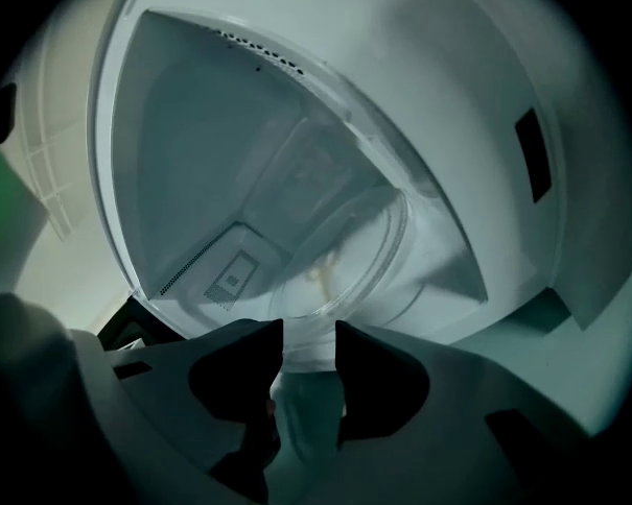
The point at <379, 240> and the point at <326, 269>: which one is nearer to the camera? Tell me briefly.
The point at <379, 240>, I think.
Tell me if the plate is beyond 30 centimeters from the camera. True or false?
false
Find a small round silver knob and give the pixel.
I can't find the small round silver knob in this picture.
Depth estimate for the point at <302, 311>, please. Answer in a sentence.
It's about 19.9 centimeters away.
